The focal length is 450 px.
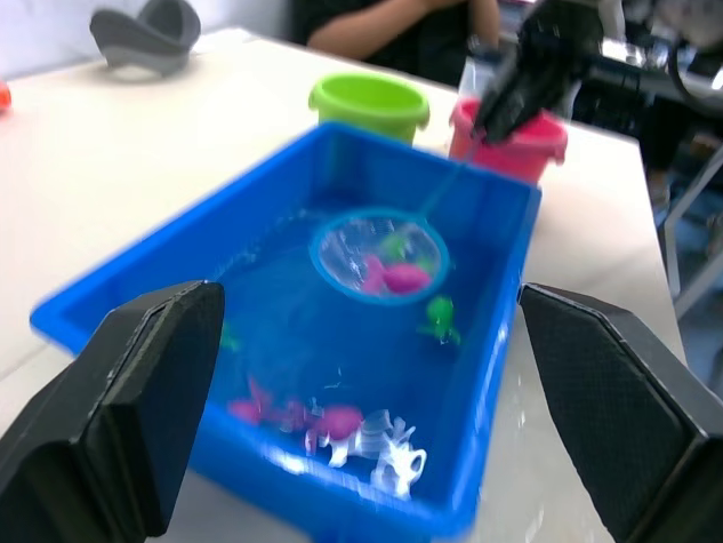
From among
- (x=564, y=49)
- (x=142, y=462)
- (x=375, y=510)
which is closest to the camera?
(x=142, y=462)

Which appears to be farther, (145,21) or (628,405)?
(145,21)

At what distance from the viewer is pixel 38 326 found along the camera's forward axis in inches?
7.26

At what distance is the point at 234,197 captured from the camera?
0.286m

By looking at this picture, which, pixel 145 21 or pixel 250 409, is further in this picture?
pixel 145 21

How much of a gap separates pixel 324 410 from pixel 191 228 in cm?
12.6

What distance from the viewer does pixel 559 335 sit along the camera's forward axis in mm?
83

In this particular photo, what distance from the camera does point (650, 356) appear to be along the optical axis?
0.211 feet

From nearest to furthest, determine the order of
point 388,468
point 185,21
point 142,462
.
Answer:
1. point 142,462
2. point 388,468
3. point 185,21

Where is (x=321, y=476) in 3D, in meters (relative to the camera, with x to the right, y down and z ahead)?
(-0.014, 0.070, 0.153)

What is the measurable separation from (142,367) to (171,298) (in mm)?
19

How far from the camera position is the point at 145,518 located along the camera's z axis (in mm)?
65

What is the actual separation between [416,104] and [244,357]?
1.104ft

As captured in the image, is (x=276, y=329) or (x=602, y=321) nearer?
(x=602, y=321)

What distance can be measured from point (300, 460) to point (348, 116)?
0.342 meters

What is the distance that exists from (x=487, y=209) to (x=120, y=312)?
32.9cm

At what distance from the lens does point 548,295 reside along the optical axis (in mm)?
88

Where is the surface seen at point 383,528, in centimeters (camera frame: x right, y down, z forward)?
(0.7, 8.8, 15.2)

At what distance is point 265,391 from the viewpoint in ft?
0.774

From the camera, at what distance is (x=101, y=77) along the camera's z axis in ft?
2.174

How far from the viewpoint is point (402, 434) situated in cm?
22.4

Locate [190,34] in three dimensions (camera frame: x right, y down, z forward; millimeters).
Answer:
(-249, -343, 646)

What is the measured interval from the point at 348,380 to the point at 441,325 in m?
0.072
